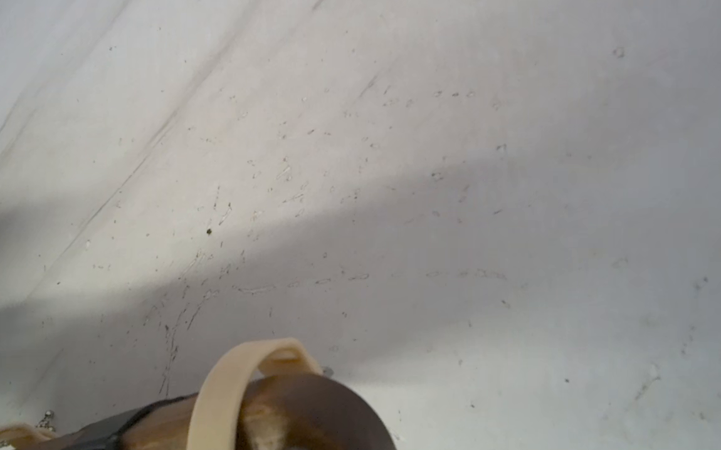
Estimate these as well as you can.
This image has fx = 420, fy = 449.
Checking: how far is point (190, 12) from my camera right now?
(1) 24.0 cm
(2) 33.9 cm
1
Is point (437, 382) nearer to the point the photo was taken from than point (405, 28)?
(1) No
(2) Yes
2
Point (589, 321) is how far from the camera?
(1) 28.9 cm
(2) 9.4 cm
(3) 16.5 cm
3
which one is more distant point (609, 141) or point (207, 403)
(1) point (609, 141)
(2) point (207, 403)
1
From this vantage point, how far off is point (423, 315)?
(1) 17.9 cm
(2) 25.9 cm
1
